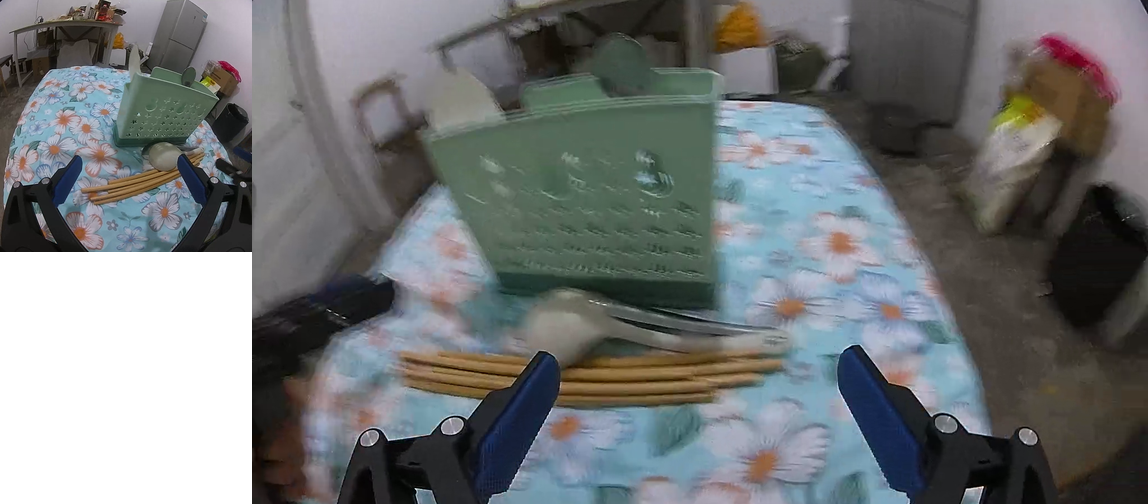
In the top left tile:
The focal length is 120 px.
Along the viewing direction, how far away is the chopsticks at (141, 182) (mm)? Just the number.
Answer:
179
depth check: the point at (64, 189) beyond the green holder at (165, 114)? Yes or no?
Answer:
no
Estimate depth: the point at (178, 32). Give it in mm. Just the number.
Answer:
1349
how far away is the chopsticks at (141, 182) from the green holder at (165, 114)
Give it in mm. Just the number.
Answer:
119
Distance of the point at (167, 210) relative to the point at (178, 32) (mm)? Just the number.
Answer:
2185
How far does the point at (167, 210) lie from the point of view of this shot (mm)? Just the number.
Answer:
152
